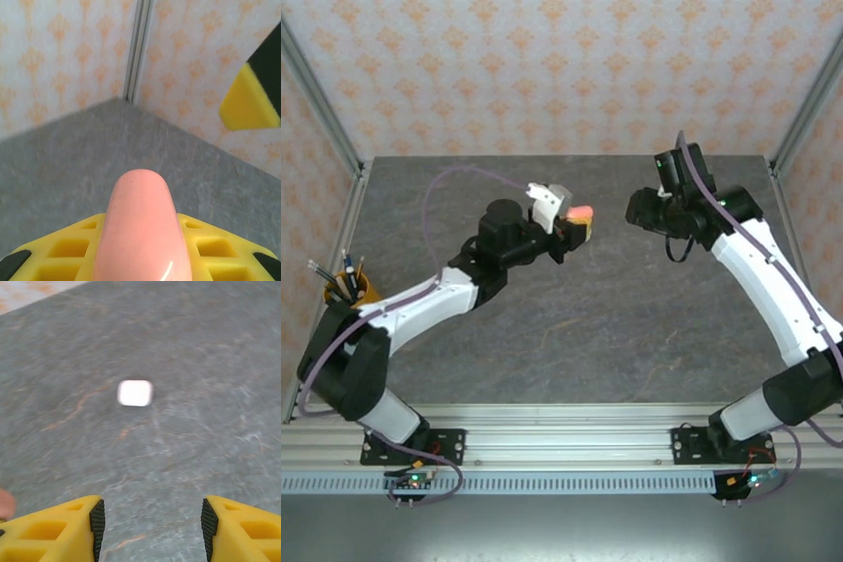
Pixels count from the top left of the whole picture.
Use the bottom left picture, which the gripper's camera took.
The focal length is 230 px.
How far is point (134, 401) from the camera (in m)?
0.39
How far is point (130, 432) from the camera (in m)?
0.40
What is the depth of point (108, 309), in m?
0.46
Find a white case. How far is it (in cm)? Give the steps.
Location: (135, 392)
Opposite edges: (117, 393), (152, 393)
Size in the image = 152 - 117 = 35 px
True size ~ 6.2 cm
Depth = focal length * true size / size in the image = 230 * 6.2 / 35 = 40.7 cm
